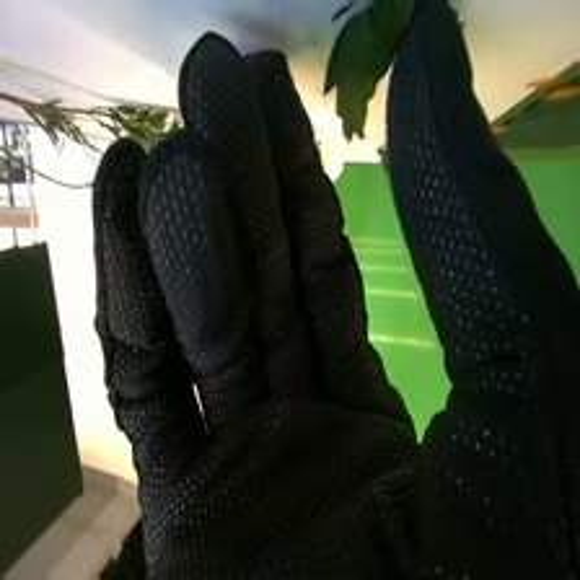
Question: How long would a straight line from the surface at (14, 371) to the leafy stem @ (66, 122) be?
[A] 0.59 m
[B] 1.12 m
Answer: A

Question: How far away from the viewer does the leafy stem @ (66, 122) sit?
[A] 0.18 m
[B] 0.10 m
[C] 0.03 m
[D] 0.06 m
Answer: A

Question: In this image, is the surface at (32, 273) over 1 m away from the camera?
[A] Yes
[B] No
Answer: B

